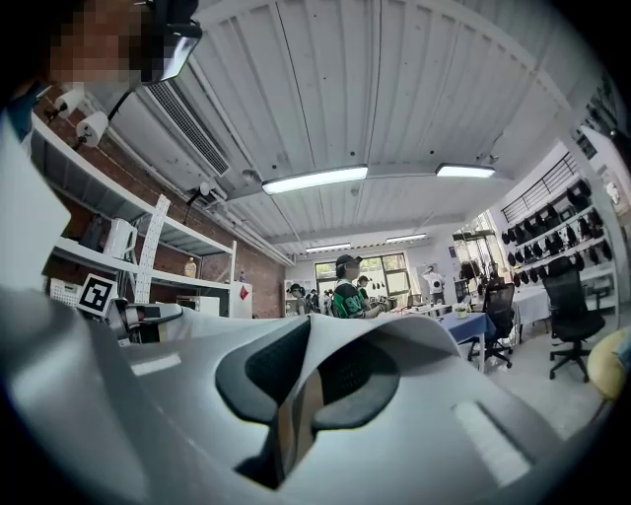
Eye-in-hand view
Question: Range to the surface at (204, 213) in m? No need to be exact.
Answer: Depth: 2.0 m.

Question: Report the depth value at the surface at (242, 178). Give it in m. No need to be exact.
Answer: It's about 1.9 m away.

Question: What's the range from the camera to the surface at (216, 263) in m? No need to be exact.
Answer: Roughly 2.2 m from the viewpoint.

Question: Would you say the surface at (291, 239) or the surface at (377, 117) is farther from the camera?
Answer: Farther: the surface at (291, 239)

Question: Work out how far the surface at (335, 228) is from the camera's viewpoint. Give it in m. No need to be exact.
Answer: About 3.7 m.

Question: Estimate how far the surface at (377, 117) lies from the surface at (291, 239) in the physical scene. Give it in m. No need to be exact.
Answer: It's about 3.1 m.

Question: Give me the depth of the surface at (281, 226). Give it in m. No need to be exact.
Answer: 3.4 m or so.

